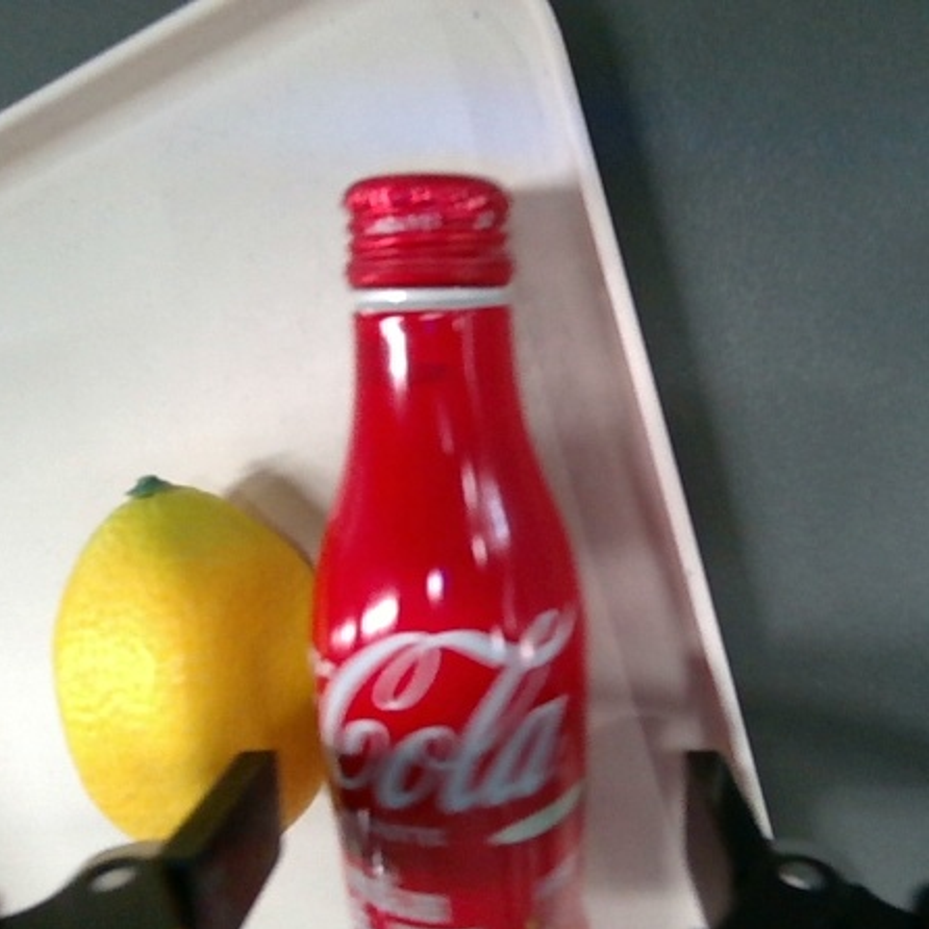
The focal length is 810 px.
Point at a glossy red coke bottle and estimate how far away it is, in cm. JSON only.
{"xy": [446, 688], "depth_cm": 12.7}
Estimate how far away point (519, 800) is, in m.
0.135
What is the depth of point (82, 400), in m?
0.204
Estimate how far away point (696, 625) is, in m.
0.171
